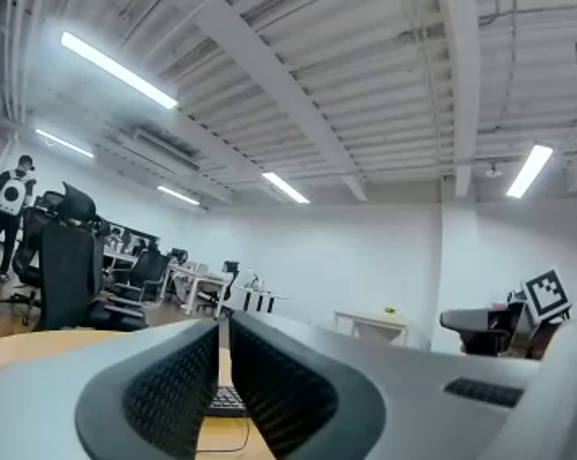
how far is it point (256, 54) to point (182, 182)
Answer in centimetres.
Approximately 340.0 centimetres.
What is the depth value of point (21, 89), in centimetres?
Approximately 162.4 centimetres.
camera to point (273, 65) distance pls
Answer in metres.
Approximately 1.906 metres.
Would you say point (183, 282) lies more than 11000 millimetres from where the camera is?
No.
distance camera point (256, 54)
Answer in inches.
Approximately 68.6 inches.
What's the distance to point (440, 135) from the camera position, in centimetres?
Approximately 279.8 centimetres.
